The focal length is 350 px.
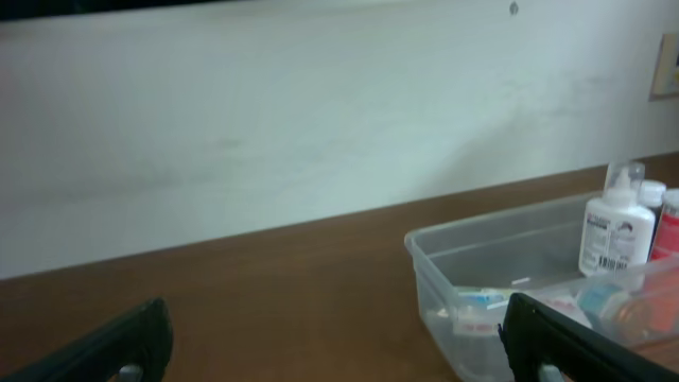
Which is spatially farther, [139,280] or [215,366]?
[139,280]

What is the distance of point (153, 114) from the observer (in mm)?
549

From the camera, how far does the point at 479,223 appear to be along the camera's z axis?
384mm

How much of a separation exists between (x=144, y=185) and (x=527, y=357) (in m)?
0.626

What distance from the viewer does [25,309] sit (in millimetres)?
496

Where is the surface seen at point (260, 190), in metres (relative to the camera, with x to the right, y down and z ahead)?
(-0.145, -0.002, 0.623)

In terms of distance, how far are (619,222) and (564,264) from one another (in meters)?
0.093

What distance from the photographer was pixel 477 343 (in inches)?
10.94

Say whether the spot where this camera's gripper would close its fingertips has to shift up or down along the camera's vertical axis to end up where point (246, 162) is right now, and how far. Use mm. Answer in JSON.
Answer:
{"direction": "up", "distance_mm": 84}

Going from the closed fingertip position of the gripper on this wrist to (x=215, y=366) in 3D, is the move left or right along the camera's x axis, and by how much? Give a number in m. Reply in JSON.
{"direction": "left", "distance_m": 0.130}

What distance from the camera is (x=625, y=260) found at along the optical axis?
37.1cm

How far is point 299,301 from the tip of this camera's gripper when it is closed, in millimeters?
369

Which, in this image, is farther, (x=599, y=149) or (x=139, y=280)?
(x=599, y=149)

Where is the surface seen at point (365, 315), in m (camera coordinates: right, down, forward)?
(0.030, 0.146, 0.407)

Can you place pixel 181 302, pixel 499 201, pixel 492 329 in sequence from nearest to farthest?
1. pixel 492 329
2. pixel 181 302
3. pixel 499 201

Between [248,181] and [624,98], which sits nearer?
[248,181]

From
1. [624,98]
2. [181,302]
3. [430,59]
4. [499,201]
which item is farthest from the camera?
[624,98]

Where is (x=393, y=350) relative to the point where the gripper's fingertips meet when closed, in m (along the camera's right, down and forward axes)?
(0.055, 0.130, 0.259)

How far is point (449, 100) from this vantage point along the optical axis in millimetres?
641

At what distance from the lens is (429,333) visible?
370mm

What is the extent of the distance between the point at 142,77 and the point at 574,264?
0.670 m

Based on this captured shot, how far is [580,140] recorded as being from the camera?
2.388 feet

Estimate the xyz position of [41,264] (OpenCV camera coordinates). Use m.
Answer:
(-0.516, 0.126, 0.589)

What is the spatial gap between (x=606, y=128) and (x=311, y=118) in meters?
0.636

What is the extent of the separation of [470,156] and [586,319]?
1.436 feet

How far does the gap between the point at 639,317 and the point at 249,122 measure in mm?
555

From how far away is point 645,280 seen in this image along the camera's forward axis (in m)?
0.284
